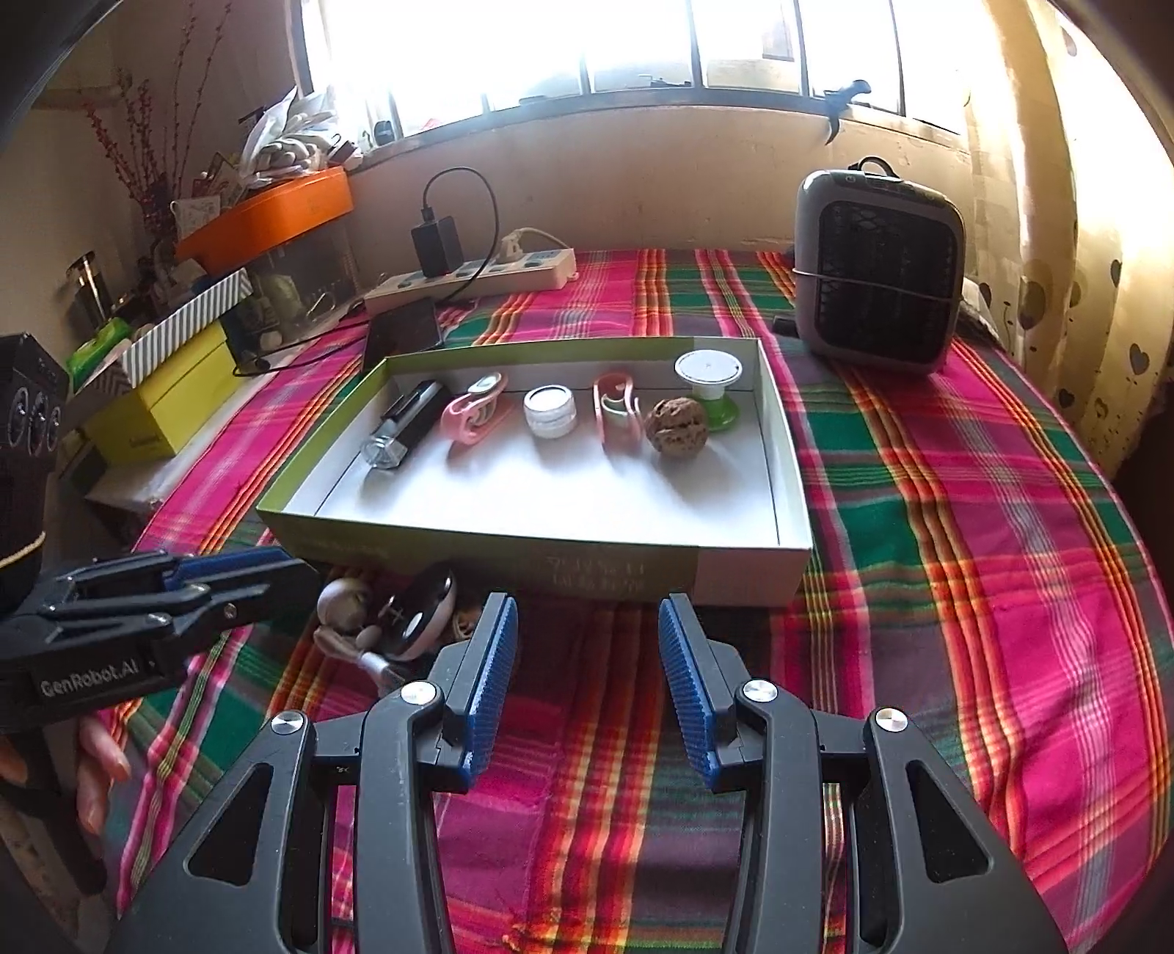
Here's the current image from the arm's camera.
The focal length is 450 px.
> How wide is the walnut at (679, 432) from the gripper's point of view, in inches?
1.1 in
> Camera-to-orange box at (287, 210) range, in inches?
15.1 in
